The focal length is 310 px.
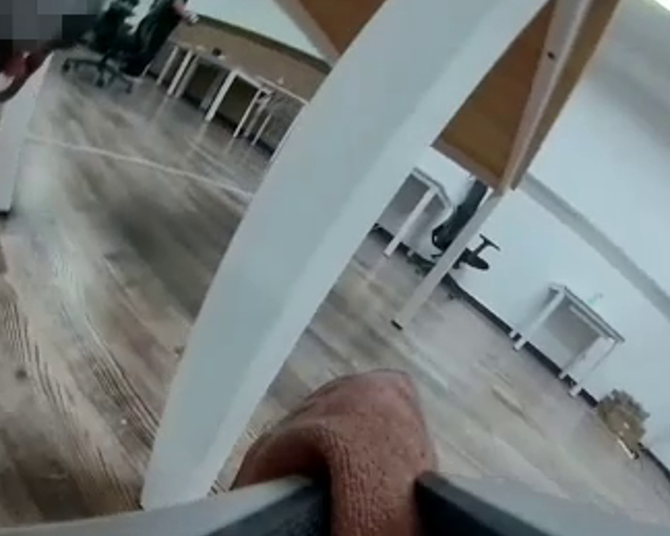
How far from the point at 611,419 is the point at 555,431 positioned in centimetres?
212.8

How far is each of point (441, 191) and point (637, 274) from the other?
232.6 cm

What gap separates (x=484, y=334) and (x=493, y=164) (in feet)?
5.360

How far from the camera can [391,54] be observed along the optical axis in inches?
5.10

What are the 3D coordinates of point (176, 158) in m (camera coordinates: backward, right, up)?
(-1.574, -0.825, 0.580)

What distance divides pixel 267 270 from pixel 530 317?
350.4cm

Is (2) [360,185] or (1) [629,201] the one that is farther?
(1) [629,201]

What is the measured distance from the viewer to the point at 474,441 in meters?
0.759

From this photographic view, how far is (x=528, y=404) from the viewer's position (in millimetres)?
1342

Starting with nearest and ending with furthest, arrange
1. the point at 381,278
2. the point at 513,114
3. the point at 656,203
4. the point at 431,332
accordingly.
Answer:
the point at 513,114 → the point at 431,332 → the point at 381,278 → the point at 656,203

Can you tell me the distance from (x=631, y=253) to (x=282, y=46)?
5.043 m

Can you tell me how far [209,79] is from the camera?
4615mm

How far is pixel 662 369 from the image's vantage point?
2189mm

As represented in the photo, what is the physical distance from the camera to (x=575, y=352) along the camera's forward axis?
2695mm

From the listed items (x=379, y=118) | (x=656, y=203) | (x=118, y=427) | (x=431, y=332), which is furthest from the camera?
(x=656, y=203)

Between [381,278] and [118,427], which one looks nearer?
[118,427]

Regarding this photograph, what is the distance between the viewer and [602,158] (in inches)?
96.83

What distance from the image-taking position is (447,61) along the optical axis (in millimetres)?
122

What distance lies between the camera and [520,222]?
115.48 inches

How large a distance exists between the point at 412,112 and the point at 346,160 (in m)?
0.036

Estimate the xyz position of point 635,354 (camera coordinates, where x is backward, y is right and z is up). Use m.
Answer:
(-2.358, 3.251, -0.841)

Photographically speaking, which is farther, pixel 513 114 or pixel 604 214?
pixel 604 214

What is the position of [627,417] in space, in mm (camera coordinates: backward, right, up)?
(-2158, 3051, -1482)
